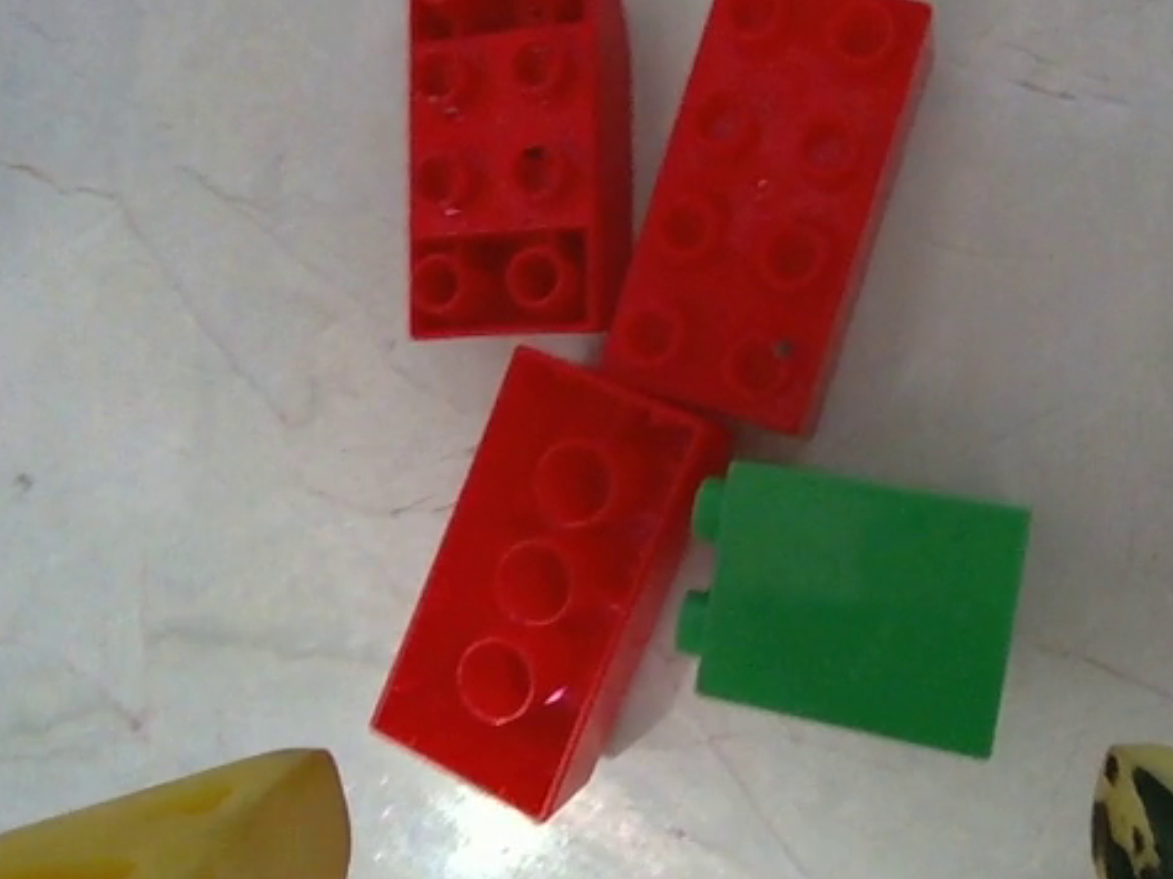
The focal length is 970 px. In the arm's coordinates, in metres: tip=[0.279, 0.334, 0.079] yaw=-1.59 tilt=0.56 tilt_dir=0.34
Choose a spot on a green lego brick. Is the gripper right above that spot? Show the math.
Green lego brick: pixel (858, 603)
Going straight down, the gripper lands at: (772, 720)
Gap right in the image ≈ 0.012 m
Gap up in the image ≈ 0.015 m
Image right, in the arm's axes = (cos(yaw), sin(yaw)) = (cos(-1.59), sin(-1.59)) = (-0.019, -1.000)
Image up, in the arm's axes = (-sin(yaw), cos(yaw)) = (1.000, -0.019)
Move = gap right · image right + gap up · image up = 0.012 · (-0.019, -1.000) + 0.015 · (1.000, -0.019) = (0.015, -0.012) m
New position = tip + move = (0.279, 0.334) + (0.015, -0.012) = (0.294, 0.322) m
Distance to move = √(0.015² + (-0.012)²) = 0.019 m
Lined up (within 0.02 m)? 0.019 < 0.02, so yes
